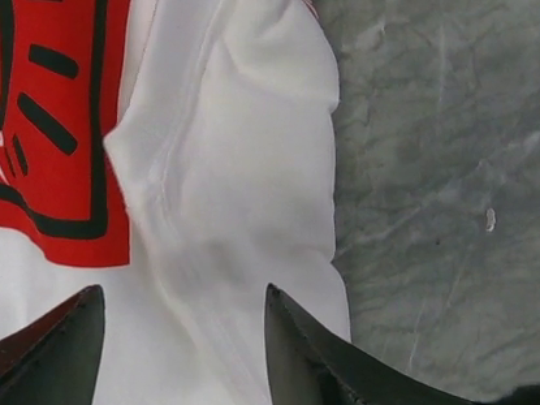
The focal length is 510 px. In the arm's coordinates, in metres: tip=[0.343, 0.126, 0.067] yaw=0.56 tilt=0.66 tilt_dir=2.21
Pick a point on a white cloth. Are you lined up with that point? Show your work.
White cloth: at (220, 147)
Going straight down, the gripper lands at: (194, 260)
Offset right in the image ≈ 0.009 m
Offset up in the image ≈ 0.041 m
Image right, in the arm's axes = (cos(yaw), sin(yaw)) = (cos(0.56), sin(0.56)) = (0.847, 0.531)
Image up, in the arm's axes = (-sin(yaw), cos(yaw)) = (-0.531, 0.847)
Move = offset right × image right + offset up × image up = 0.009 × (0.847, 0.531) + 0.041 × (-0.531, 0.847) = (-0.014, 0.040) m
Goal = tip + move = (0.343, 0.126) + (-0.014, 0.040) = (0.329, 0.166) m
Distance to move = √((-0.014)² + 0.040²) = 0.042 m
Lined up (within 0.02 m)? 0.042 ≥ 0.02, so no
